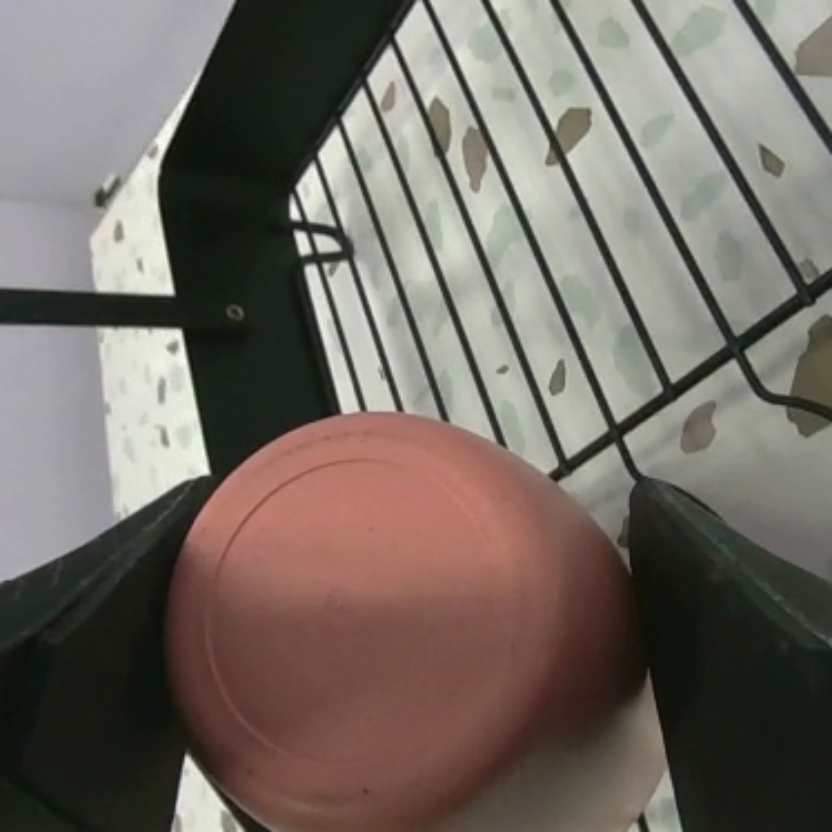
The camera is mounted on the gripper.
To align with the gripper, the dish rack at (532, 170) must be shifted in the image frame to the left.
Judged by distance to the camera, the dish rack at (532, 170) versus the pink cup is farther.
In image terms, the vertical direction the dish rack at (532, 170) must move to reach the pink cup is down.
